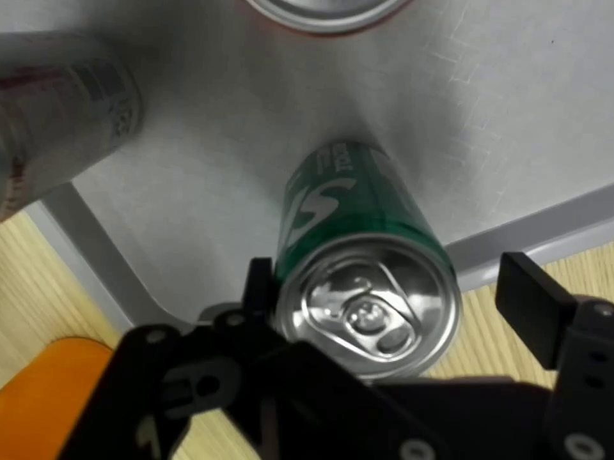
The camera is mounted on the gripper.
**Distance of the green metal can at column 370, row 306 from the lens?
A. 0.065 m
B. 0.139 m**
B

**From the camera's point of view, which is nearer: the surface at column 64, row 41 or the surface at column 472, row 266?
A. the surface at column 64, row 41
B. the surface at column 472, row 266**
A

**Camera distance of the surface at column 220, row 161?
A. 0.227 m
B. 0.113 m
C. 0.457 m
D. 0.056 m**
A

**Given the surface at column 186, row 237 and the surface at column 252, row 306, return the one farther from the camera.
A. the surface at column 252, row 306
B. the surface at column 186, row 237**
B

